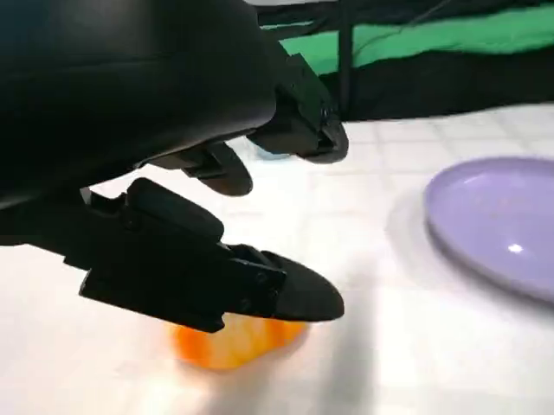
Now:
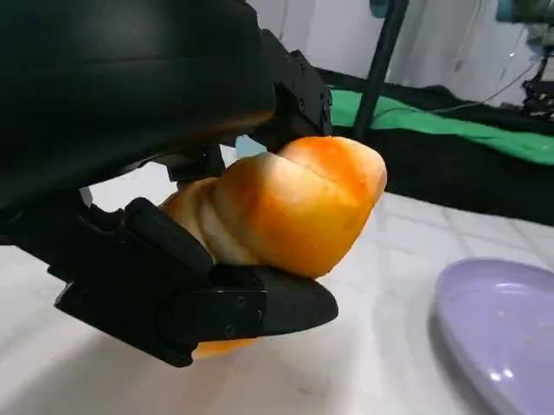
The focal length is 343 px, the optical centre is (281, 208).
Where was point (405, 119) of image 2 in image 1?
[382, 48]
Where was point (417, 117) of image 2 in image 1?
[393, 40]
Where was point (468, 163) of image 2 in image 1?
[446, 73]
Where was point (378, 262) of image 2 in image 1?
[382, 188]
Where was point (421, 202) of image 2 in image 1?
[412, 119]
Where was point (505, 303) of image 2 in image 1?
[479, 195]
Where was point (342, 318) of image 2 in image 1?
[363, 239]
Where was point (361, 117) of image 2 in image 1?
[343, 57]
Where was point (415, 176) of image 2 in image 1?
[401, 98]
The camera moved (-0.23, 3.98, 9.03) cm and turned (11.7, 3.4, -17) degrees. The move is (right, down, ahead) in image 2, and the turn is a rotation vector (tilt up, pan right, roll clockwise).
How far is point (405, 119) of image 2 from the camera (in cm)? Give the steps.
Match in image 1: (382, 48)
Lens distortion: small
Corrected for the turn = (382, 48) rotated by (-11.7, -3.4, 17) degrees = (384, 158)
Shift in y = 158 - 119 = 39 px
Pixels from centre = 158 - 208 = -50 px
Depth = (focal length * move down - pixels from centre * move ahead) / shift = (343 * 3.98 - (-50) * 9.03) / 39 = (1365.14 - (-451.5)) / 39 = 1816.64 / 39 = 46.6 cm
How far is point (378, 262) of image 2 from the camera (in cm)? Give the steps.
Match in image 1: (382, 188)
Lens distortion: small
Corrected for the turn = (382, 188) rotated by (-11.7, -3.4, 17) degrees = (353, 285)
Shift in x = 353 - 378 = -25 px
Pixels from centre = 353 - 281 = 72 px
Depth = (focal length * move right - pixels from centre * move ahead) / shift = (343 * (-0.23) - 72 * 9.03) / (-25) = (-78.89 - 650.16) / (-25) = -729.05 / (-25) = 29.2 cm
